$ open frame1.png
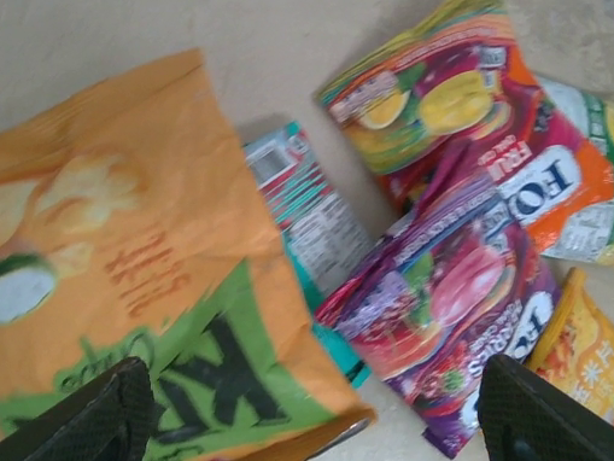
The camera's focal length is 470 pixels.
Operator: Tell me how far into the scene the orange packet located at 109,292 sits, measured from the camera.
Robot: about 0.182 metres
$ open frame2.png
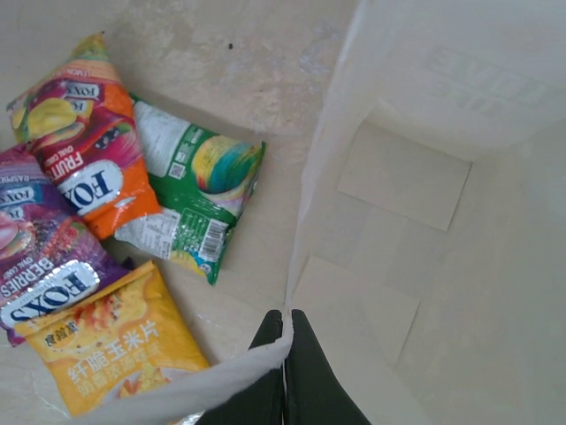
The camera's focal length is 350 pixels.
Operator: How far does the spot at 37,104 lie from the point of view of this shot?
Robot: about 0.304 metres
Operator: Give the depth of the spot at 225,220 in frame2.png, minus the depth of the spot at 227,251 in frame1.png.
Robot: 0.102 metres
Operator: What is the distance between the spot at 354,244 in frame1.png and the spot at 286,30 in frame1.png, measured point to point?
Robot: about 0.137 metres
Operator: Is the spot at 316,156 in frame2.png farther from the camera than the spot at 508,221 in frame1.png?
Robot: yes
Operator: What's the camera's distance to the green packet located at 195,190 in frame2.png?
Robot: about 0.297 metres
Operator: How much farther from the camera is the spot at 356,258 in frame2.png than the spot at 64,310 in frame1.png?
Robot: 0.142 metres
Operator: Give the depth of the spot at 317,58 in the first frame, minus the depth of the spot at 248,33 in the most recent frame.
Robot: -0.051 metres
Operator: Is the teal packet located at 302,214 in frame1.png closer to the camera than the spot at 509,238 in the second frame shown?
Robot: yes
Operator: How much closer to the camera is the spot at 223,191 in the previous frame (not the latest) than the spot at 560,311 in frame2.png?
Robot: 0.104 metres
